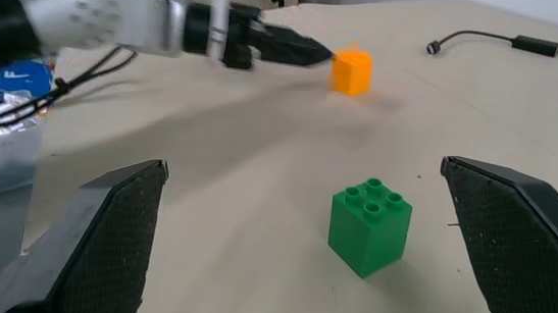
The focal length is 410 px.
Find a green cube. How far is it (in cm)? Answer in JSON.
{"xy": [370, 225], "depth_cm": 20.4}
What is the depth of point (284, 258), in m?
0.232
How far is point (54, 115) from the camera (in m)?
0.375
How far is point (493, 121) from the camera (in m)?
0.379
